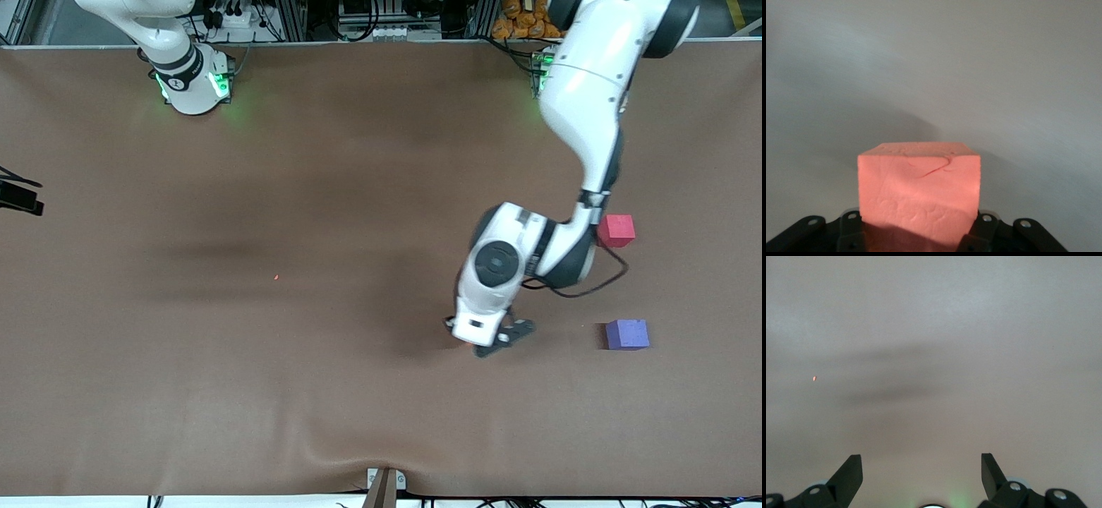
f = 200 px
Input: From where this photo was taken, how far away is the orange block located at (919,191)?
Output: 104 millimetres.
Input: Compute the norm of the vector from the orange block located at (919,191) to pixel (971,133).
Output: Around 115 millimetres.
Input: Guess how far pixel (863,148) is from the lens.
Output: The depth is 215 millimetres.
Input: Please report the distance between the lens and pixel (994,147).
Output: Around 206 millimetres.
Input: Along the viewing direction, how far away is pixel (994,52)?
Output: Depth: 197 millimetres.
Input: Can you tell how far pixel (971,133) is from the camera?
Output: Approximately 206 millimetres.
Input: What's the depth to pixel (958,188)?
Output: Depth: 105 millimetres.
